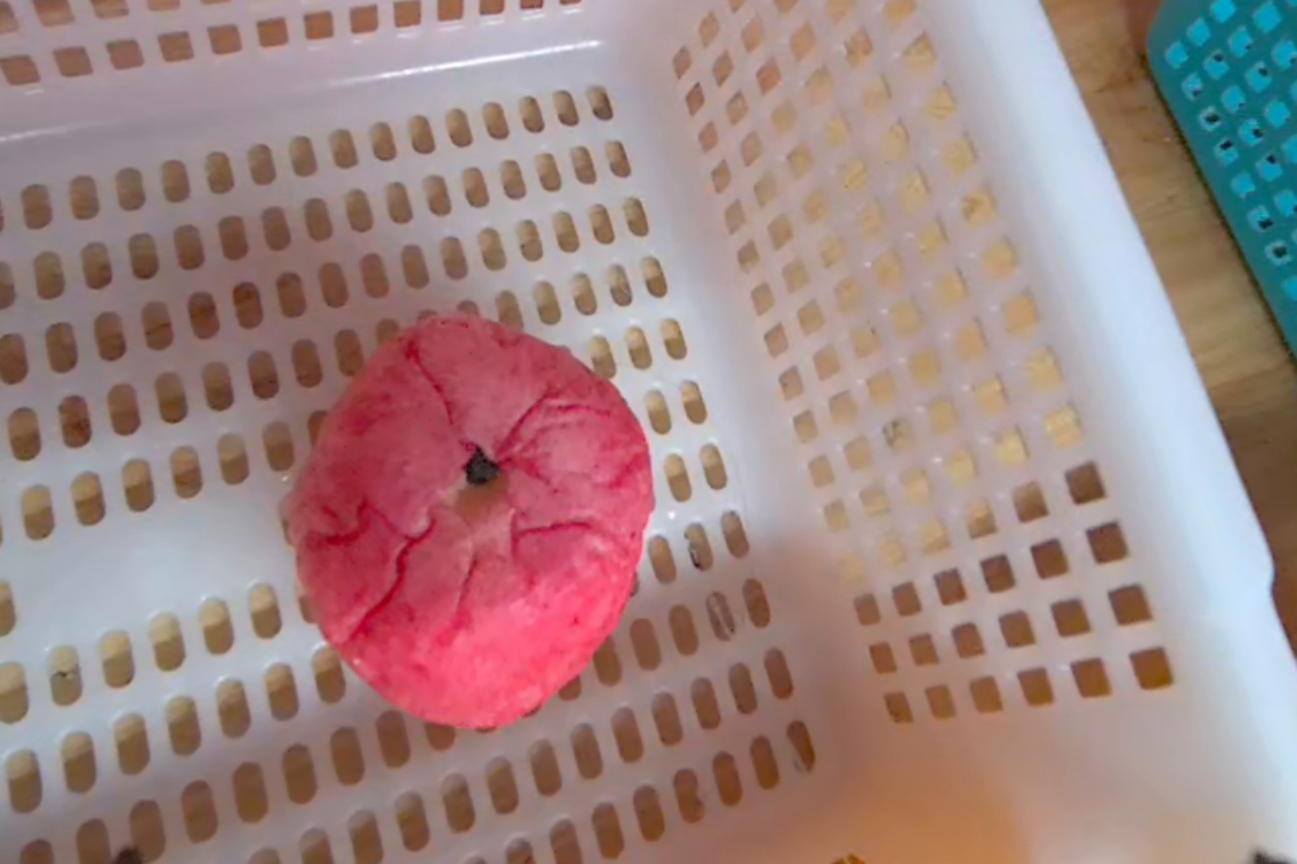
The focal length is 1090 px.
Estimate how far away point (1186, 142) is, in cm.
35.1
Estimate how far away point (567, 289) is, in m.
0.27
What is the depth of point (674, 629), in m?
0.25
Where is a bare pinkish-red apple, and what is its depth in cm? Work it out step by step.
Location: (470, 491)
Opposite edges: (330, 415), (613, 627)
Apparent span = √((613 − 330)² + (627 − 415)²) = 354 px
True span ≈ 6.1 cm
Distance from the camera = focal length × true span ÷ apparent span = 1090 × 6.1 ÷ 354 = 18.8 cm
